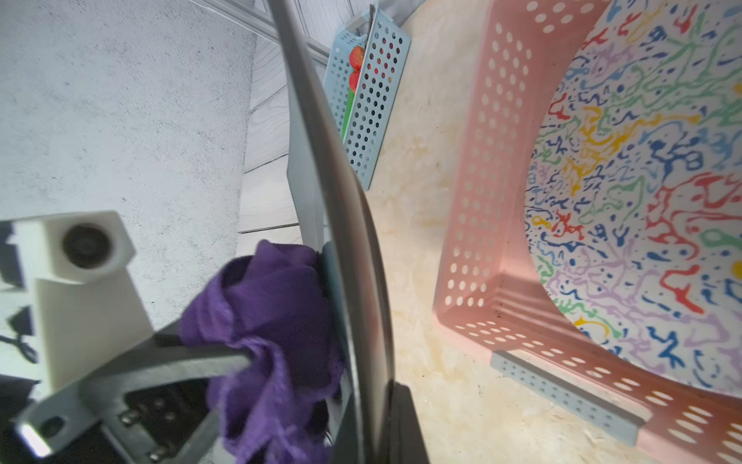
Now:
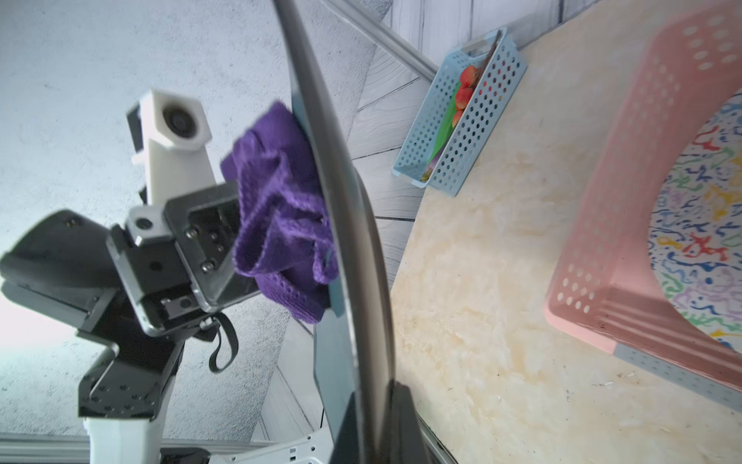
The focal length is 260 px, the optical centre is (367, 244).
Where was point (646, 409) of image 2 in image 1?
[541, 396]
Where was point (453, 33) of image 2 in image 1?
[334, 12]
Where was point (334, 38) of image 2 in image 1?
[199, 33]
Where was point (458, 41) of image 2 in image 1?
[341, 19]
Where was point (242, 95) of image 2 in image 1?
[90, 120]
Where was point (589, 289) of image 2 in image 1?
[479, 282]
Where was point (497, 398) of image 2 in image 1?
[425, 401]
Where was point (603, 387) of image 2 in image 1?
[505, 378]
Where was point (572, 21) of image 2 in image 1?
out of view
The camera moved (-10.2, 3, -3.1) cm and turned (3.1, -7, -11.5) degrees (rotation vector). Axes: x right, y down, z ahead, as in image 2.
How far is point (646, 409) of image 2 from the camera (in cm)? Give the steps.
Match in image 1: (541, 396)
Lens distortion: small, but non-square pixels can throw off triangulation
Estimated depth ≈ 23.5 cm
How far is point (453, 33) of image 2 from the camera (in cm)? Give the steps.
Match in image 1: (334, 12)
Lens distortion: small, but non-square pixels can throw off triangulation
Estimated depth ≈ 55.3 cm
